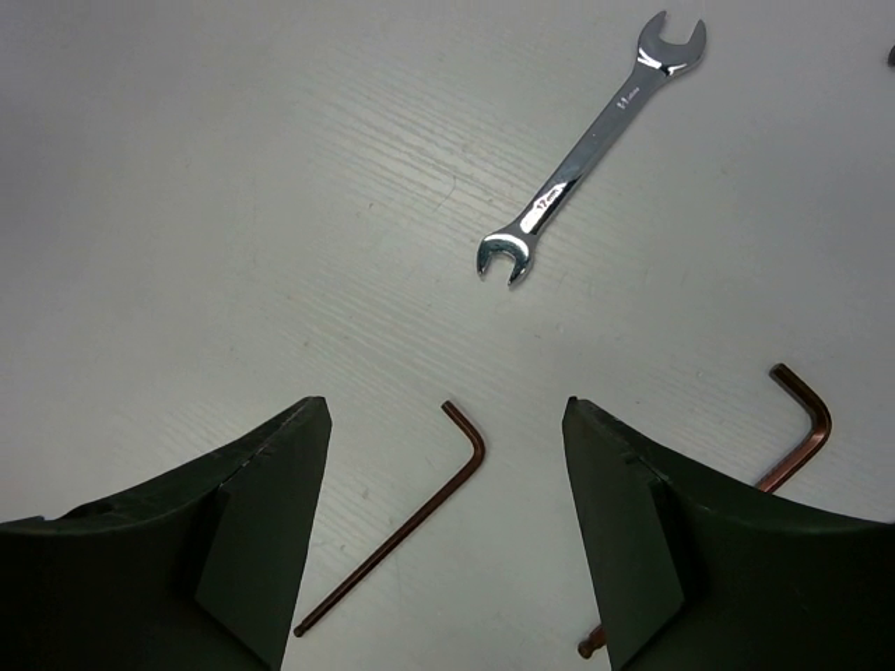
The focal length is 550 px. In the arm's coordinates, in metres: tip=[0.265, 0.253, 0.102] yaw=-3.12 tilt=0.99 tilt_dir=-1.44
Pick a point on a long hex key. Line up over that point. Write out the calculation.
Long hex key: at (452, 411)
Going straight down, the gripper lands at: (483, 407)
Error right in the picture ≈ -0.013 m
Error up in the picture ≈ -0.002 m
Picture right, in the arm's axes = (cos(yaw), sin(yaw)) = (cos(-3.12), sin(-3.12)) = (-1.000, -0.022)
Picture up, in the arm's axes = (-sin(yaw), cos(yaw)) = (0.022, -1.000)
Move = error right × picture right + error up × picture up = -0.013 × (-1.000, -0.022) + (-0.002) × (0.022, -1.000) = (0.013, 0.002) m
Goal = tip + move = (0.265, 0.253) + (0.013, 0.002) = (0.278, 0.255) m
Length of the move = √(0.013² + 0.002²) = 0.013 m
Lined up before moving (within 0.02 m)? 0.013 < 0.02, so yes
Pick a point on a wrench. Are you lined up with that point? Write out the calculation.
Wrench: at (663, 62)
Going straight down, the gripper lands at: (483, 407)
Error right in the picture ≈ 0.085 m
Error up in the picture ≈ 0.154 m
Picture right, in the arm's axes = (cos(yaw), sin(yaw)) = (cos(-3.12), sin(-3.12)) = (-1.000, -0.022)
Picture up, in the arm's axes = (-sin(yaw), cos(yaw)) = (0.022, -1.000)
Move = error right × picture right + error up × picture up = 0.085 × (-1.000, -0.022) + 0.154 × (0.022, -1.000) = (-0.082, -0.156) m
Goal = tip + move = (0.265, 0.253) + (-0.082, -0.156) = (0.183, 0.097) m
Length of the move = √((-0.082)² + (-0.156)²) = 0.176 m
Lined up (within 0.02 m)? 0.176 ≥ 0.02, so no
